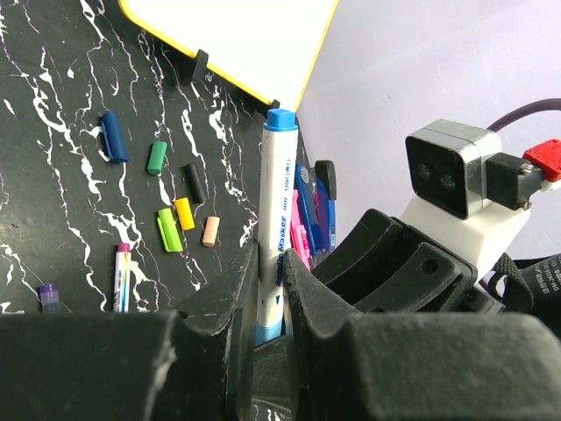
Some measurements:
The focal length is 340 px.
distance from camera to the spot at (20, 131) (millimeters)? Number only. 230
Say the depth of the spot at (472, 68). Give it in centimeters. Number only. 51.9
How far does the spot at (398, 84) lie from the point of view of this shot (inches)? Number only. 22.5
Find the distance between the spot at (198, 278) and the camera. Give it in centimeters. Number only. 34.0
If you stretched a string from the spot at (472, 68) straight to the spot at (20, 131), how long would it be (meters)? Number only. 0.580
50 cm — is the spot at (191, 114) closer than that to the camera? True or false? true
